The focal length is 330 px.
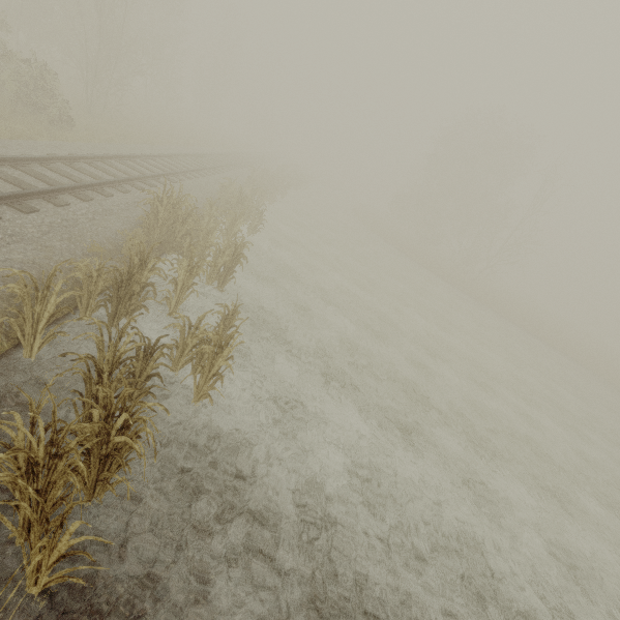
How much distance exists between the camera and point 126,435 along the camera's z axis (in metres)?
3.71

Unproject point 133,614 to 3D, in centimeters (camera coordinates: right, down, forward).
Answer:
(-187, 322, 343)

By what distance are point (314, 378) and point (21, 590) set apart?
637 centimetres

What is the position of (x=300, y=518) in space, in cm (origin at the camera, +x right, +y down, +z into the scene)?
(-15, 334, 528)

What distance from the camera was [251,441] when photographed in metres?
6.05

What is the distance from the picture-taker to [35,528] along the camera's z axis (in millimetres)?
2797

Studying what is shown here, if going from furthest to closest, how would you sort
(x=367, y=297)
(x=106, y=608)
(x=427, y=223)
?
(x=427, y=223), (x=367, y=297), (x=106, y=608)

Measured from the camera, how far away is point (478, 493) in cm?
810

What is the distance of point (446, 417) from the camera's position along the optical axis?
10.5 meters

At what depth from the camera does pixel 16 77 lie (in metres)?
12.5

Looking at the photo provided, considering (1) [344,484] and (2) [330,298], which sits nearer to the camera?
(1) [344,484]

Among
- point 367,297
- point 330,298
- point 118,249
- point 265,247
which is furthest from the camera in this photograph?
point 367,297

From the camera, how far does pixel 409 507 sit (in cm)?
661

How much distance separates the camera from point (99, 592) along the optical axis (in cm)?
344

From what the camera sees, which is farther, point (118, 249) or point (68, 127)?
point (68, 127)

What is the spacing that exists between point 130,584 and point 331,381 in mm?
6102

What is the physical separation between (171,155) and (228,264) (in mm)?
11836

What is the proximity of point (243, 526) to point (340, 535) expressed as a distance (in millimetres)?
1664

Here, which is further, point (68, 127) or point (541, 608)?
point (68, 127)
